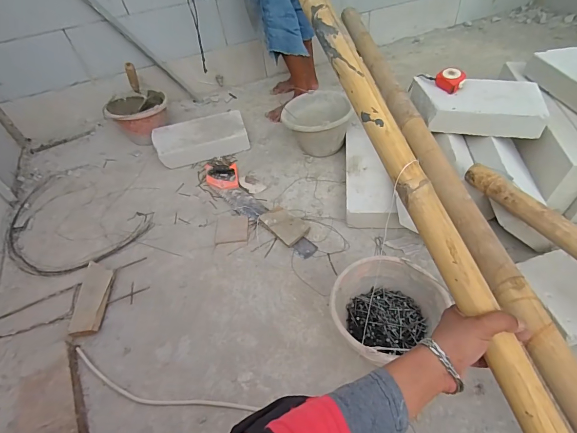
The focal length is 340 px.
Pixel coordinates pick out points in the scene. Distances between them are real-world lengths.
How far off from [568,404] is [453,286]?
0.367 m

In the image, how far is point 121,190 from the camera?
1239 millimetres

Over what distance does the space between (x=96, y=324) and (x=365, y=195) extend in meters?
0.807

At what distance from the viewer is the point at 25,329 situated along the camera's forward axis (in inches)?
36.65

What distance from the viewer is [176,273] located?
991mm

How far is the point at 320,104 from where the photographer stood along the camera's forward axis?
1247 mm

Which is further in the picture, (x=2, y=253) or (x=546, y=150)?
(x=2, y=253)

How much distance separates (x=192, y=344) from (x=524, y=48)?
192.0cm

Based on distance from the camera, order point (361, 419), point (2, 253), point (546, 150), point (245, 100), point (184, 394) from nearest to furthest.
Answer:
point (361, 419) < point (184, 394) < point (546, 150) < point (2, 253) < point (245, 100)

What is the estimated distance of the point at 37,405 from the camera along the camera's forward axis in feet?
2.487

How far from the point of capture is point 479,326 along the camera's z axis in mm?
372

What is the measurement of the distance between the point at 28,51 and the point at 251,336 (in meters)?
1.337

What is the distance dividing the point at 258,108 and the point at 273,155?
1.089 feet

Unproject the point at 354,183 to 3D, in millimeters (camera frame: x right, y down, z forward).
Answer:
(210, -106, 1058)

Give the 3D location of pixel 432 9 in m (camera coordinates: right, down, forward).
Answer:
(0.781, -1.116, 1.769)

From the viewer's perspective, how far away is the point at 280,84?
163.7cm

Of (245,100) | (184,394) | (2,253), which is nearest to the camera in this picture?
(184,394)

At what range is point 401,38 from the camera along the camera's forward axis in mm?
1810

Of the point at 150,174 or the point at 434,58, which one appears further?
the point at 434,58

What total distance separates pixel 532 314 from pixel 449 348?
372 millimetres

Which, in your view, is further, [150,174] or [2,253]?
[150,174]

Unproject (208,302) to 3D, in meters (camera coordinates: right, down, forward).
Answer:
(-0.211, 0.229, 0.922)

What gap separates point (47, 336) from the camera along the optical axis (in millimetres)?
908
